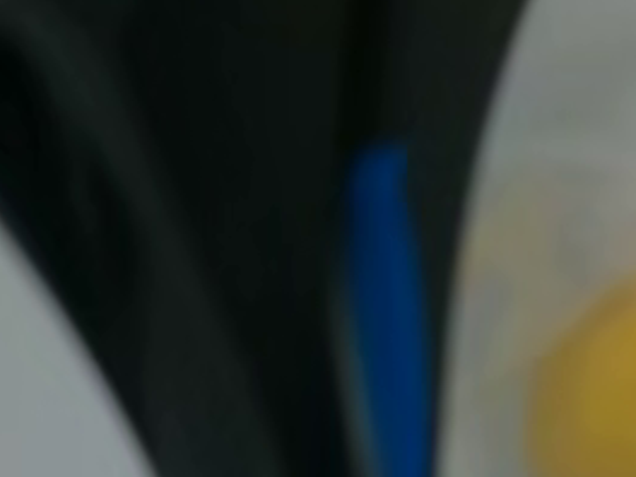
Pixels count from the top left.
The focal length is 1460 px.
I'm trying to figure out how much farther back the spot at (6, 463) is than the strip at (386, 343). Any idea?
Approx. 11.3 inches.
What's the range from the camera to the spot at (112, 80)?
Approx. 3.4 inches.
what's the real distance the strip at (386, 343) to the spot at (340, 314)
Approx. 0.2 inches.
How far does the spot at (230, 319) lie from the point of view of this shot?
Approx. 3.7 inches.
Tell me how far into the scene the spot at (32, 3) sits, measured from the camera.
Approx. 3.4 inches.
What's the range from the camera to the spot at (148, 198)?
Approx. 3.6 inches.
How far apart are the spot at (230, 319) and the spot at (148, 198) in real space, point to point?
Approx. 0.4 inches.
